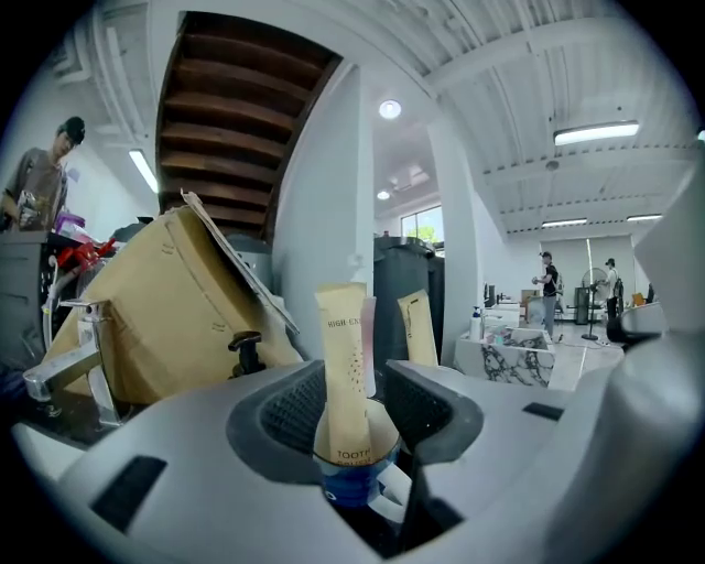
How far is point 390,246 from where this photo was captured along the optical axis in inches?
33.36

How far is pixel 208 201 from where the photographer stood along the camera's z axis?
4.262 ft

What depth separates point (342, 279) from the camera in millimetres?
699

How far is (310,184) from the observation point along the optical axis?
109.6 centimetres

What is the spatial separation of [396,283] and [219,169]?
1757mm

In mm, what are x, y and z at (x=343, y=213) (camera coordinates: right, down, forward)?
(-53, -296, 713)

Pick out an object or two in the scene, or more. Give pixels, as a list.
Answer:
- small blue cup (355, 484)

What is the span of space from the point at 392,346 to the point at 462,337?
35.3 centimetres

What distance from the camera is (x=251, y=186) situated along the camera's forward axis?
1420 millimetres

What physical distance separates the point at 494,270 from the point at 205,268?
6.262 meters

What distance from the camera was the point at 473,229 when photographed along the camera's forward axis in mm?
984

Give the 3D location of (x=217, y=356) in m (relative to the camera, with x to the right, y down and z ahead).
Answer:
(-0.198, 0.112, 0.187)

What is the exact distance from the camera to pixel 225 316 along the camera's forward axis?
0.633 ft

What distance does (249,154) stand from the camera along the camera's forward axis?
1134 millimetres

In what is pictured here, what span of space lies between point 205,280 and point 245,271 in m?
0.056

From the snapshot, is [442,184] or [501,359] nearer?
[501,359]

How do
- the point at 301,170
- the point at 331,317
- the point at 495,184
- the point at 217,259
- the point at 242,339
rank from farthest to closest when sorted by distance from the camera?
the point at 495,184, the point at 301,170, the point at 217,259, the point at 242,339, the point at 331,317

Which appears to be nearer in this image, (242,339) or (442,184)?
(242,339)
